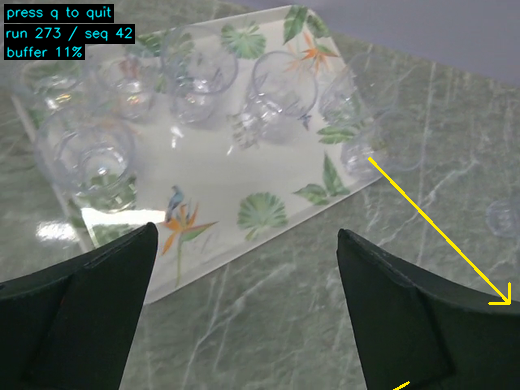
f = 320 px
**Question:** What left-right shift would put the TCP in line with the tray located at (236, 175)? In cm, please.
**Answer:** Left 2.7 centimetres.

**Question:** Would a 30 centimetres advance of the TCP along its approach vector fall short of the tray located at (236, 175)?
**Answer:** No.

